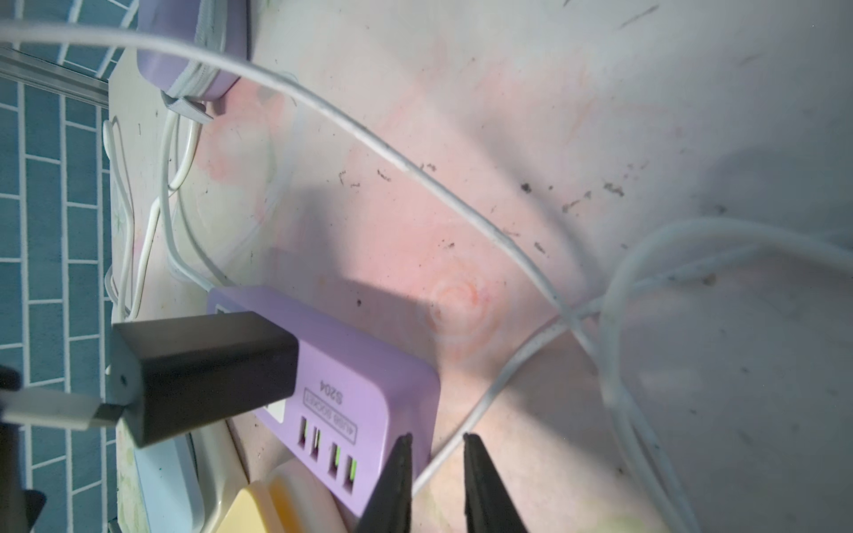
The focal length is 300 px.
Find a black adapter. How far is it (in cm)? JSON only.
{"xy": [203, 363], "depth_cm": 10.3}
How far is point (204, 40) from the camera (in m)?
0.19
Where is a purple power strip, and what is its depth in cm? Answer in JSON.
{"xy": [364, 392], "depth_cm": 10.9}
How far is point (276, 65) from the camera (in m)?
0.20
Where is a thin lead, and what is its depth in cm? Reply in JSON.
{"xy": [488, 392], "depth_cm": 11.4}
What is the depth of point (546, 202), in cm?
10.1
